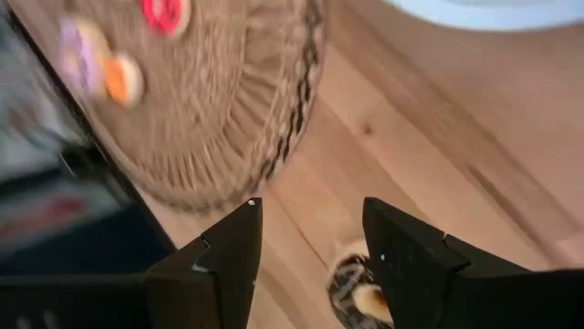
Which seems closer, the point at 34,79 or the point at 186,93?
the point at 186,93

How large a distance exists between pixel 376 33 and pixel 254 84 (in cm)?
9.6

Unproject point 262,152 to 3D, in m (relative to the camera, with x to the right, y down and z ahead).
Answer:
(-0.022, -0.008, 0.238)

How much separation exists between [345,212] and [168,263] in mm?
167

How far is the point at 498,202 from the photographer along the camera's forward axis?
0.526ft

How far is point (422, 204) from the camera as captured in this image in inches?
7.22

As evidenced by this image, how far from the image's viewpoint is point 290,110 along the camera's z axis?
213mm

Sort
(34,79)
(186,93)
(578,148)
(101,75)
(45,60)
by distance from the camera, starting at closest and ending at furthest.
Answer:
(578,148), (186,93), (101,75), (45,60), (34,79)

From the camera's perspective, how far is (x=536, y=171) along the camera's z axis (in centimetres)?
14.7

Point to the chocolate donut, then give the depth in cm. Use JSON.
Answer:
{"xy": [359, 292], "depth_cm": 20.0}

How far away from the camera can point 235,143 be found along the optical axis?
0.251 metres

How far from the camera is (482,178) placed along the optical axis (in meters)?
0.161

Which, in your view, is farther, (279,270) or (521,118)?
(279,270)

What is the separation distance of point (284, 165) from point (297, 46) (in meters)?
0.088

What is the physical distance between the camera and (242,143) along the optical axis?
0.812 ft

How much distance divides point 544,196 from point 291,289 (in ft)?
0.656

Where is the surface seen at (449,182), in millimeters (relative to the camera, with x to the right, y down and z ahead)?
(92, 11, 171)

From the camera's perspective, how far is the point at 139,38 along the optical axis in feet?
0.935
